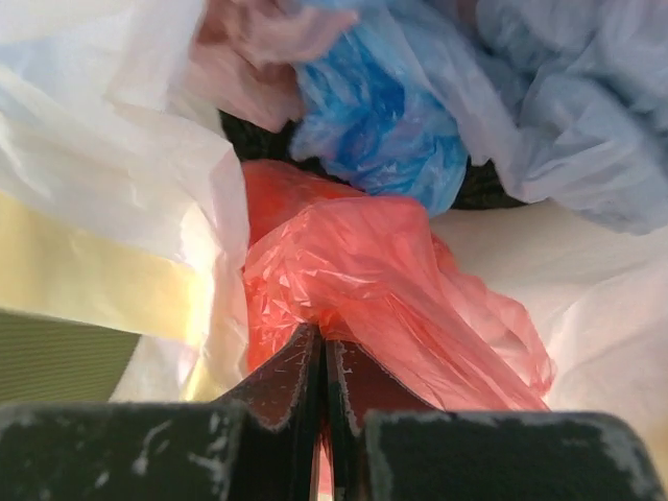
Is a paler grey-blue bag visible? True or false? Answer: true
Find a bright blue bag. Give the pixel, then the depth in cm. Answer: (376, 116), 20.1 centimetres
Which lies at a shorter distance from the camera: the point at (364, 279) or the point at (611, 147)? Answer in a sentence. Answer: Out of the point at (364, 279) and the point at (611, 147), closest to the camera is the point at (364, 279).
Locate an orange-red trash bag and estimate the distance from the camera (cm). Answer: (385, 283), 13.6 centimetres
Give me the depth of the point at (359, 391). Answer in a sentence. Answer: Measured from the camera, the point at (359, 391) is 8.0 centimetres away.
